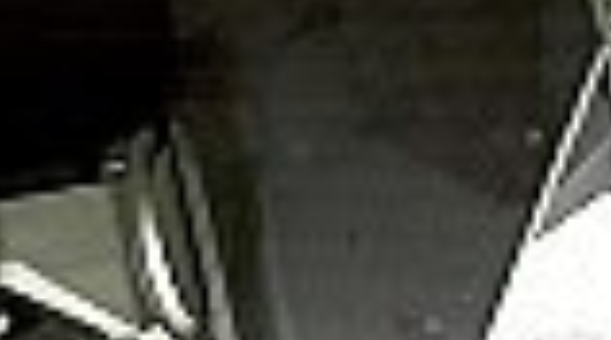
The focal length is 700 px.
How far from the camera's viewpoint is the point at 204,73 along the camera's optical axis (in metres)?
0.413

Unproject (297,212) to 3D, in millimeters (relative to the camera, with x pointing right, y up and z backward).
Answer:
(-5, -24, -400)

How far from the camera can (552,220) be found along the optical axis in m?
0.450

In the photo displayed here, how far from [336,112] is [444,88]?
2.30 inches

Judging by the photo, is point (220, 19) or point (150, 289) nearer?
point (150, 289)

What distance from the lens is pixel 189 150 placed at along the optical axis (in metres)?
0.377

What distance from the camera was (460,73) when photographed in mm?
392

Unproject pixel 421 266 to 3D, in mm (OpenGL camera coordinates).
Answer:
(60, -52, -391)

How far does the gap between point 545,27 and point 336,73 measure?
108 millimetres

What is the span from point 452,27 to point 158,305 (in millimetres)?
215

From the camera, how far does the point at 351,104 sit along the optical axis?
0.399 metres

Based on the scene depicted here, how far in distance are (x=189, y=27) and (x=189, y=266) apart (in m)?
0.148

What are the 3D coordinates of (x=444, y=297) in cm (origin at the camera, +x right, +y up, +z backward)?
(7.2, -6.8, -38.9)

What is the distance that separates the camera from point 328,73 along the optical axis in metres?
0.402

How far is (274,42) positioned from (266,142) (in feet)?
0.193

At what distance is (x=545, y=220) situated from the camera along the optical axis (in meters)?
0.440

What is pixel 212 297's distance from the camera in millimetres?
373

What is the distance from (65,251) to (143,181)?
0.070 meters

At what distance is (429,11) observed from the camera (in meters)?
0.396
